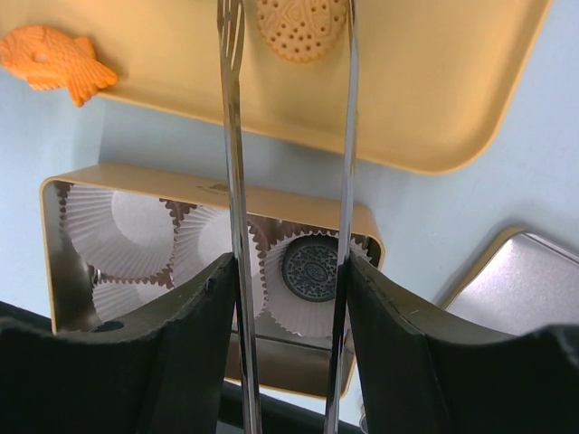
Input: is the orange cookie at column 301, row 27 more distant from the lens than the surface at column 19, row 150
Output: no
Input: Need depth of the tin at column 208, row 186 from the camera. (Unit: m)
Output: 0.213
Input: At what distance from the camera does the surface at column 279, row 33 appear, in m?
Output: 0.187
Input: I'd like the distance from the camera to the black cookie at column 313, row 267. (Unit: m)
Output: 0.223
Input: Guess how far the surface at column 128, row 331 is from the lens. (Unit: m)
Output: 0.070
Input: I need the actual distance from the orange cookie at column 301, row 27 to the tray at column 408, row 91, not the on-screen one. (Unit: m)
Output: 0.069
Input: Work out how far the tin at column 208, row 186 is from the black cookie at column 313, row 267. (Unit: m)
Output: 0.081
